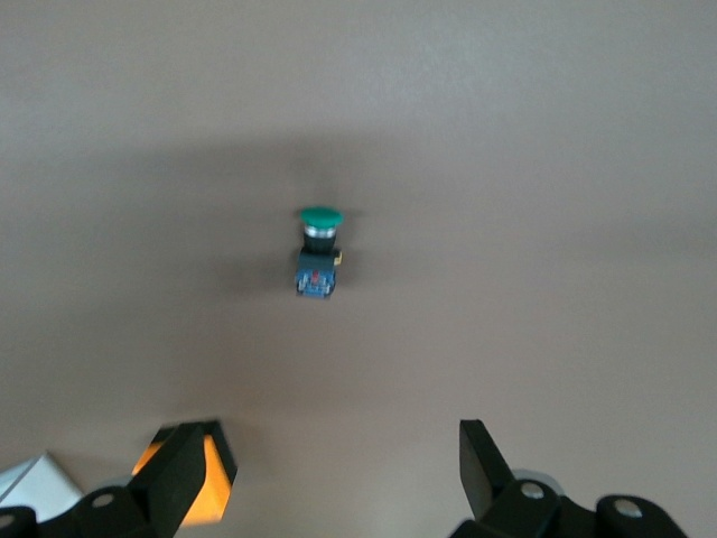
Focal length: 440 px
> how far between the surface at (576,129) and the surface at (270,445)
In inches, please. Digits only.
17.8
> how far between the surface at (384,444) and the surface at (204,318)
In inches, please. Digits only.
9.6
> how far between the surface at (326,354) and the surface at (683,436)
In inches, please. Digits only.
16.5
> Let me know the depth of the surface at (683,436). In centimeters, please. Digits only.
49.0
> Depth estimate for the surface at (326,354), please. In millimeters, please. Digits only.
454
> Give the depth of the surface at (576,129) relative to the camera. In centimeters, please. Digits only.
37.5
